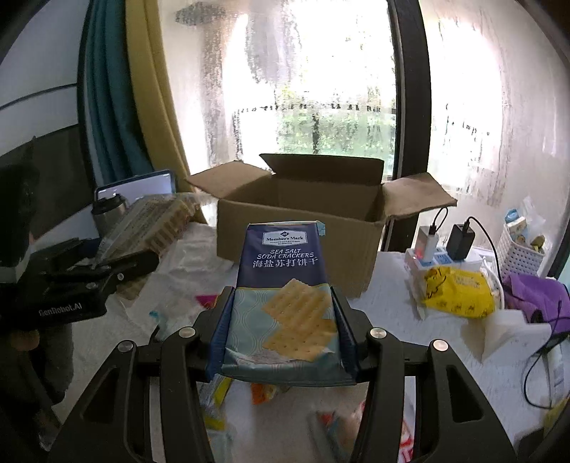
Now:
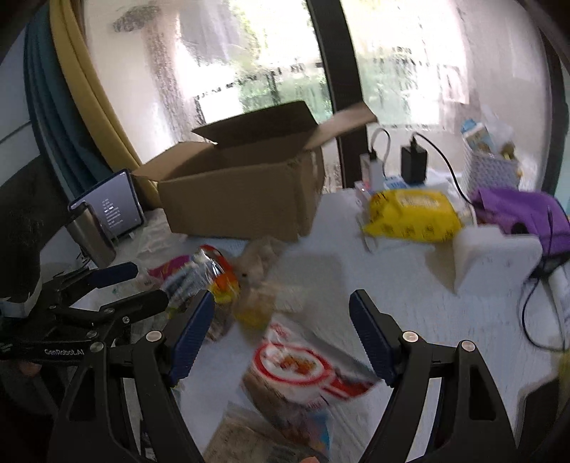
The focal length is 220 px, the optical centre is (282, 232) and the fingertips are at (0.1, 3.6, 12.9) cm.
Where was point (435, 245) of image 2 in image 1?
[469, 319]
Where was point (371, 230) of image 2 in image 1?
[427, 303]
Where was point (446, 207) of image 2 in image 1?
[486, 290]
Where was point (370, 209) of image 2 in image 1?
[425, 280]
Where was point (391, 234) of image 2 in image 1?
[442, 308]
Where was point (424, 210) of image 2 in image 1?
[471, 291]
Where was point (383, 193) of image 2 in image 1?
[439, 268]
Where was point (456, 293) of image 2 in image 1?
[482, 362]
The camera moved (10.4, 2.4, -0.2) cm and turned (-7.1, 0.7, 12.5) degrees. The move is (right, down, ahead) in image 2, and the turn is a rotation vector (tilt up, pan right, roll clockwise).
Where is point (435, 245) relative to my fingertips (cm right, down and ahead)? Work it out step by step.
Same point in image 1: (469, 319)
Lens distortion: too large to triangulate
Depth by eye ≈ 25.5 cm
Right of the camera ≈ 21.8 cm
Down from the camera ≈ 1.8 cm
From the fingertips = (right, down, depth) − fingertips = (21.8, 1.8, 25.5) − (0.1, 3.6, 12.9) = (21.7, -1.8, 12.6) cm
Between the fingers? no
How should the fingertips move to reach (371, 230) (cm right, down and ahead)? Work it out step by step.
Same point in image 1: (427, 303)
Lens distortion: too large to triangulate
Depth by eye ≈ 25.9 cm
Right of the camera ≈ 11.1 cm
Down from the camera ≈ -0.2 cm
From the fingertips = (right, down, depth) − fingertips = (11.1, -0.2, 25.9) − (0.1, 3.6, 12.9) = (11.0, -3.8, 13.0) cm
Between the fingers? no
